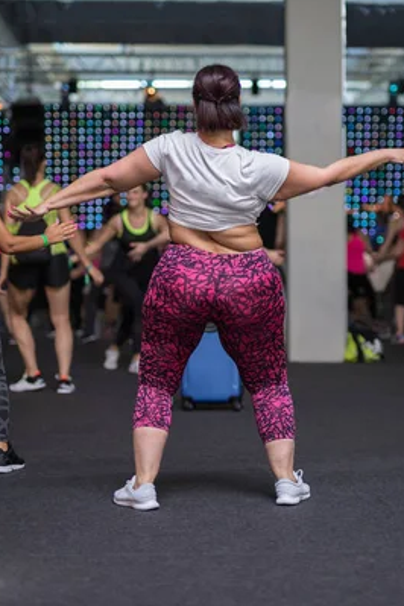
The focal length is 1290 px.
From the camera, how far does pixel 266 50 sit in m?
22.0

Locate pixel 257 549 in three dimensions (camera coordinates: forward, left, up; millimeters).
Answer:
(4595, -197, -871)

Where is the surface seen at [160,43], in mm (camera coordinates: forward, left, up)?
(17219, 562, 3488)

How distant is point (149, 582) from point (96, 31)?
1372 cm

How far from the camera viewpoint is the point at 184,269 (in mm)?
5192

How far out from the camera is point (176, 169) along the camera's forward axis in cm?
514

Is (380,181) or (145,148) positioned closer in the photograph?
(145,148)

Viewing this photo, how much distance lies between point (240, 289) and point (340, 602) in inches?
62.8

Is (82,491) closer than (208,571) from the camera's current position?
No

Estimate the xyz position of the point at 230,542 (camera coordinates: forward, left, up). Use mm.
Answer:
(4695, -102, -868)

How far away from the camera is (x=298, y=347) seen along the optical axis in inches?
445

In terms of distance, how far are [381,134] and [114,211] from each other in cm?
452

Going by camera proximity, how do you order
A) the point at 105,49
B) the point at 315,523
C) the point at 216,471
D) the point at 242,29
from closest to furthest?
the point at 315,523 → the point at 216,471 → the point at 242,29 → the point at 105,49

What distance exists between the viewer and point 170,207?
5321 millimetres

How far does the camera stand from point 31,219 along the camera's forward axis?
18.0ft

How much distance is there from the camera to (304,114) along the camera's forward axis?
1109 centimetres

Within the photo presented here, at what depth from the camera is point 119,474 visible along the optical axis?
6125 millimetres

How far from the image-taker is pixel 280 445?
537cm

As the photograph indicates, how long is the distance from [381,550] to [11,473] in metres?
2.26

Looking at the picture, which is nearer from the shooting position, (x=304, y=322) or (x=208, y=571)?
(x=208, y=571)

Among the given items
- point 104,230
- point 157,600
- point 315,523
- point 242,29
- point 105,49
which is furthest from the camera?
point 105,49

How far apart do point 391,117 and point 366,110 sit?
1.27 feet

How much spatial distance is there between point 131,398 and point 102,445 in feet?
6.38
